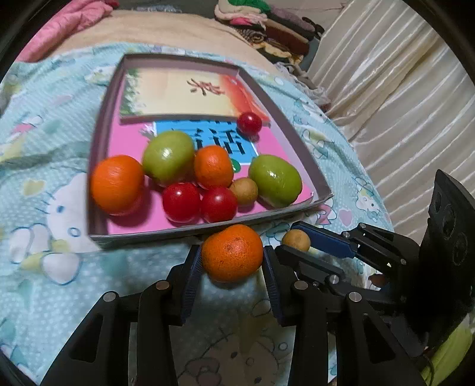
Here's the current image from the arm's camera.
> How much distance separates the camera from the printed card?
0.199 m
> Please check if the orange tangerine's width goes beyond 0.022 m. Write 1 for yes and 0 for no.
1
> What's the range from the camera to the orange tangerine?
0.101 m
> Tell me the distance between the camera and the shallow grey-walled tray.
0.122 m
